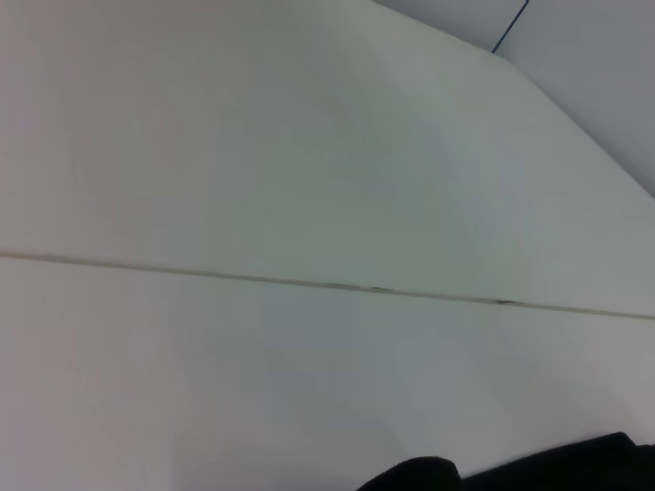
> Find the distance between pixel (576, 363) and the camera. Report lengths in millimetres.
About 407 mm from the camera.
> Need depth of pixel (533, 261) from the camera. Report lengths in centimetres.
Depth: 49 cm.
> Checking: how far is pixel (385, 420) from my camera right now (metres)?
Maybe 0.29 m.
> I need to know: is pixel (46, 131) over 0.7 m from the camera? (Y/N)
N.
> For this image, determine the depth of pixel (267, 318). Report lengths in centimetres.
It's about 30 cm away.
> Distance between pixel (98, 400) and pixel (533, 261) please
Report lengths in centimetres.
They're about 37 cm apart.
